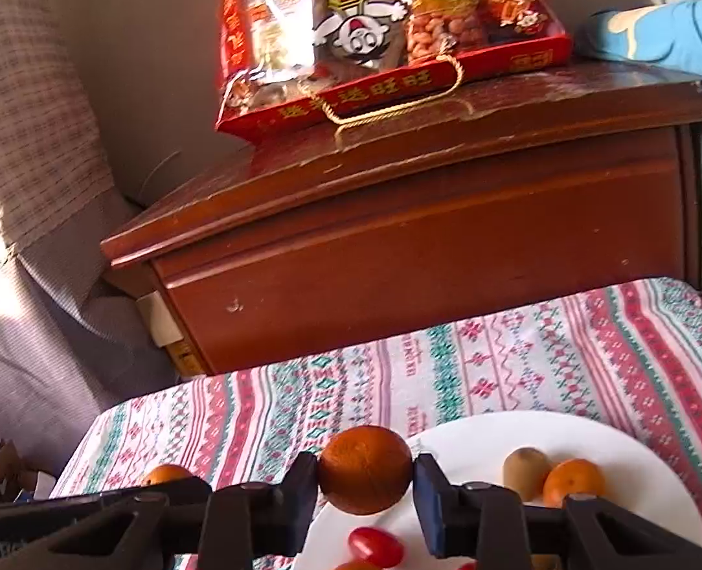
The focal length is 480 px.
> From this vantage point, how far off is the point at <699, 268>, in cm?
31.8 cm.
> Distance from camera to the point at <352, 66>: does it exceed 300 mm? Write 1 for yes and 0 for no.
1
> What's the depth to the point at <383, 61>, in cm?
46.8 cm.
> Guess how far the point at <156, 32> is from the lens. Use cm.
67.6 cm.
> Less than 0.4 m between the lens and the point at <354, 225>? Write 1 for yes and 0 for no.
1
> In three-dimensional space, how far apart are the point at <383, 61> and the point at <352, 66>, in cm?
3.3 cm.
